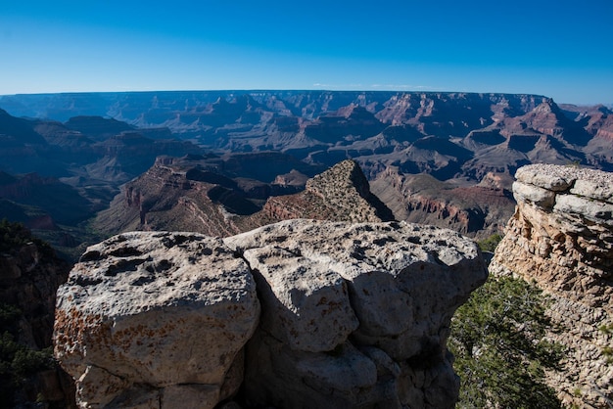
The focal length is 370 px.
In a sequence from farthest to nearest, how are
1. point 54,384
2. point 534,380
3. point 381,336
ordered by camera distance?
point 54,384 > point 534,380 > point 381,336

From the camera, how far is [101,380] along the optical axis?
703 cm

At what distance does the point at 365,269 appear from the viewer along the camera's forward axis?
9.09m

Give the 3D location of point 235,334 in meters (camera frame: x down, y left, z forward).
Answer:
(2.68, 1.47, 7.57)

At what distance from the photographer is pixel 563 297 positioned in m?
15.5

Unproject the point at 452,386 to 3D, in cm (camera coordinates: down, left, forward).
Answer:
(511, -410, 1025)

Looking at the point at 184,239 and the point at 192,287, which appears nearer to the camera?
the point at 192,287

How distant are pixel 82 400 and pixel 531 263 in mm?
18087

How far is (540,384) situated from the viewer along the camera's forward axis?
14.7m

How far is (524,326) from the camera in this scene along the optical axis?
15922 mm

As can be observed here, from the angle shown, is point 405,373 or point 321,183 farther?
point 321,183

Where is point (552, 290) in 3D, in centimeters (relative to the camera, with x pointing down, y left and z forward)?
(370, -1063, 1581)

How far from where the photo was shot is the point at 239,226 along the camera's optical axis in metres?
66.4

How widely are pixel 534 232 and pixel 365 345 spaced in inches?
485

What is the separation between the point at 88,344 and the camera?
6.88m

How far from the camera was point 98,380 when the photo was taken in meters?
7.02

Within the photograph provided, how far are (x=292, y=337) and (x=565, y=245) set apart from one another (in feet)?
43.9

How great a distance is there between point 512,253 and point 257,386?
15.5 metres

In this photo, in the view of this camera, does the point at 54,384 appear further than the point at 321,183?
No

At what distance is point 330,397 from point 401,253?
4.05 metres

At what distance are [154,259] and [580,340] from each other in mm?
16135

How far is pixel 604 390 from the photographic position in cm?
1368

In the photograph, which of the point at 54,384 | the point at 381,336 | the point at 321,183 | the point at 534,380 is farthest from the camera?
the point at 321,183
